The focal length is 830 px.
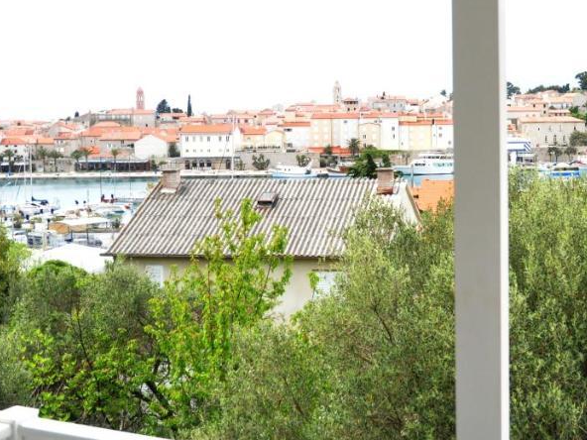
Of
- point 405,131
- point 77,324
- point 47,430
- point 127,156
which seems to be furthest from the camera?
point 77,324

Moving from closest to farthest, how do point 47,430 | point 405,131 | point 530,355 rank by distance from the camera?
point 47,430, point 530,355, point 405,131

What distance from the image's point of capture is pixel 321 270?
29.6ft

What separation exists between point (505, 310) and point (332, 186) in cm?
731

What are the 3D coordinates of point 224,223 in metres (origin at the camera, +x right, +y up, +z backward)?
(-0.82, -0.03, -10.43)

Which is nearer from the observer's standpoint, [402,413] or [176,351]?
[402,413]

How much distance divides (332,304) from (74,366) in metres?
5.30

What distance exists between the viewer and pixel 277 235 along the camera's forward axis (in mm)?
10155

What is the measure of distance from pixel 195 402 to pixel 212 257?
1.90 meters

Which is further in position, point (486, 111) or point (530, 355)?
point (530, 355)

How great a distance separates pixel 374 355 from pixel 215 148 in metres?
3.42

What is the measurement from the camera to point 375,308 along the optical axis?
23.8 feet

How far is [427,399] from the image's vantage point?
6706 millimetres

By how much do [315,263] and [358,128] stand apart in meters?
1.76

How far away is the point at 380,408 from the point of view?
6.91m

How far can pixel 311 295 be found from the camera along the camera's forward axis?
9.88 metres

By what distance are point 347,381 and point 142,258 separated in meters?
4.85

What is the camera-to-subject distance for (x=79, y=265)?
1151cm

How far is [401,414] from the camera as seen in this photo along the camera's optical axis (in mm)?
6813

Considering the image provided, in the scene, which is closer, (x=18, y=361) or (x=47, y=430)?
(x=47, y=430)

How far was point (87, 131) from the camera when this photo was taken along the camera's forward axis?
10180 millimetres

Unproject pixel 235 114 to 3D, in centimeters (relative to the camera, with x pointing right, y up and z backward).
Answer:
(-68, 128, -1017)

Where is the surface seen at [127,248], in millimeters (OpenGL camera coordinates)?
(-1996, -329, -10665)
